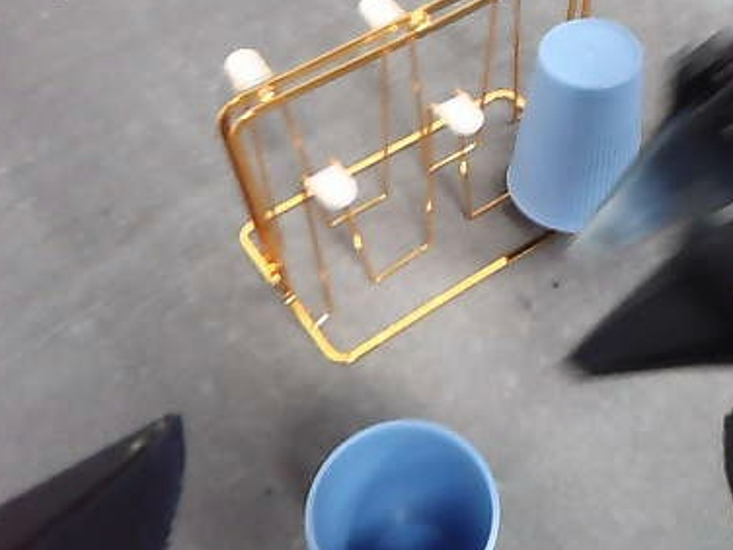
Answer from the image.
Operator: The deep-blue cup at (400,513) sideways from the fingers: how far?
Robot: left 2.9 cm
